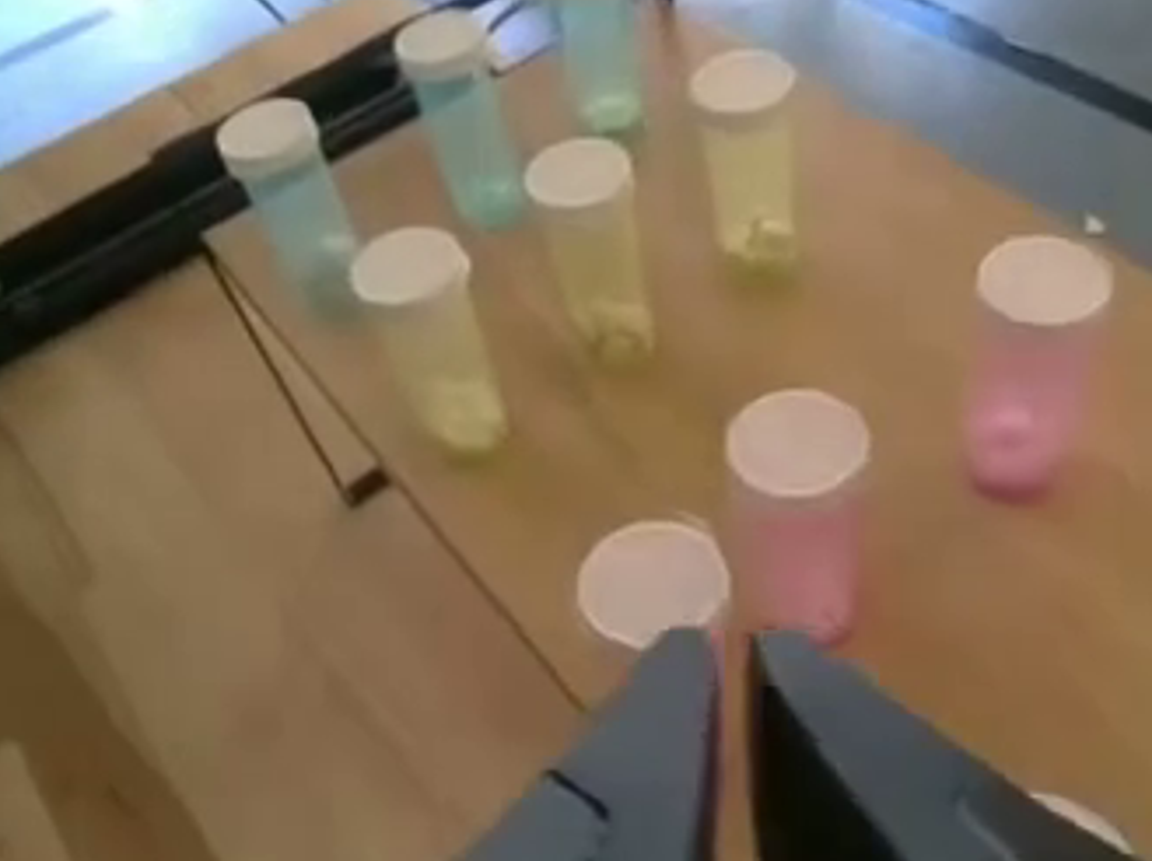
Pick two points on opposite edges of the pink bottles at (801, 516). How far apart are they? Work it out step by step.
Actual span ~ 2.5 cm
Endpoints: (730, 516), (859, 516)
Apparent span = 859 - 730 = 129 px
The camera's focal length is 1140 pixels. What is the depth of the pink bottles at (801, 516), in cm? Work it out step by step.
Distance from the camera = focal length * actual span / apparent span = 1140 * 2.5 / 129 = 22.1 cm
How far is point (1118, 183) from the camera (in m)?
1.83
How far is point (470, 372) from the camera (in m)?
0.29
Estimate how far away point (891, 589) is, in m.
0.27
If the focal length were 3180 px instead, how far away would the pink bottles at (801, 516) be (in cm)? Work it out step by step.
Distance from the camera = focal length * actual span / apparent span = 3180 * 2.5 / 129 = 61.6 cm
